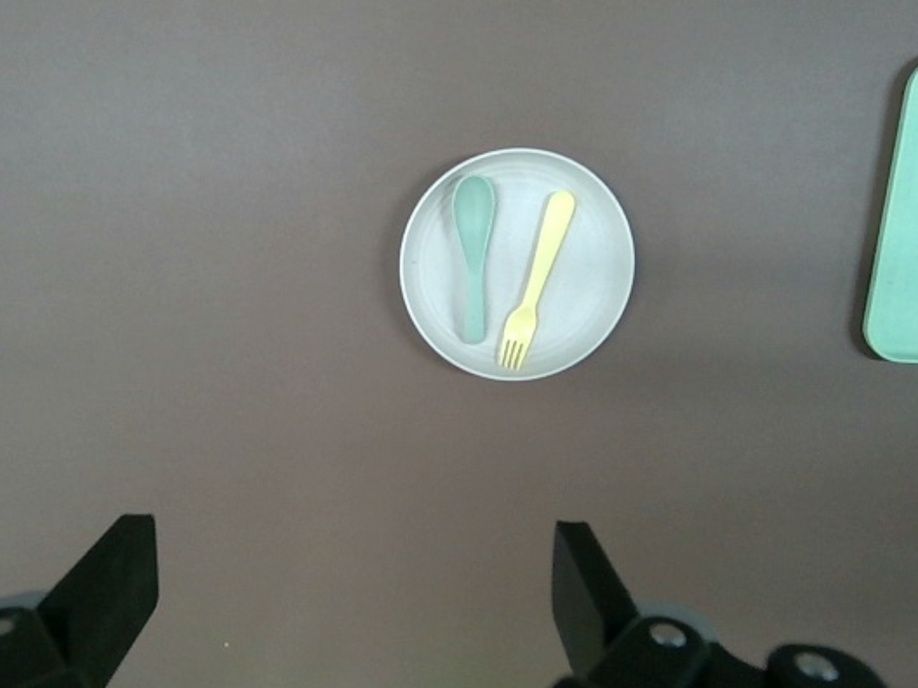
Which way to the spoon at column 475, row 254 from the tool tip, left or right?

From what I can see, right.

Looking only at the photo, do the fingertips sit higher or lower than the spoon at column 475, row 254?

The fingertips are lower in the photo.

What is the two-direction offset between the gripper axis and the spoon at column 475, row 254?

It's 7.6 centimetres to the right and 6.8 centimetres up in the gripper's frame.

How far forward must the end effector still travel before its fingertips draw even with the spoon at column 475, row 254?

About 42.6 centimetres, forward only.

